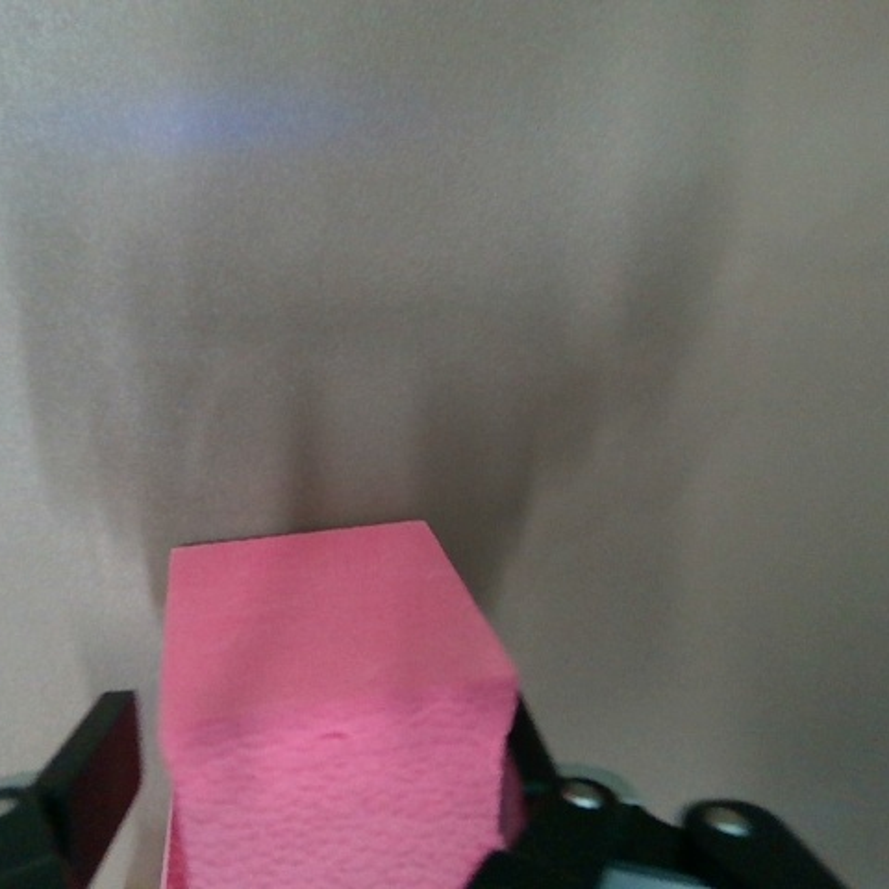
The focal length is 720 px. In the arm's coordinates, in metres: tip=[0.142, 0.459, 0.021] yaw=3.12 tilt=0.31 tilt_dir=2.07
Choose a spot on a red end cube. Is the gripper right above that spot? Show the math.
Red end cube: pixel (326, 723)
Going straight down, the gripper lands at: (312, 708)
Offset right in the image: about -0.001 m
Offset up in the image: about 0.032 m, after correcting for the viewing angle (in raw pixels, the point is below the landing spot)
Image right, in the arm's axes = (cos(yaw), sin(yaw)) = (cos(3.12), sin(3.12)) = (-1.000, 0.022)
Image up, in the arm's axes = (-sin(yaw), cos(yaw)) = (-0.022, -1.000)
Move = offset right * image right + offset up * image up = -0.001 * (-1.000, 0.022) + 0.032 * (-0.022, -1.000) = (0.000, -0.032) m
Goal = tip + move = (0.142, 0.459) + (0.000, -0.032) = (0.142, 0.427) m
Distance to move = sqrt(0.000^2 + (-0.032)^2) = 0.032 m
Lined up (within 0.02 m)? 0.032 >= 0.02, so no
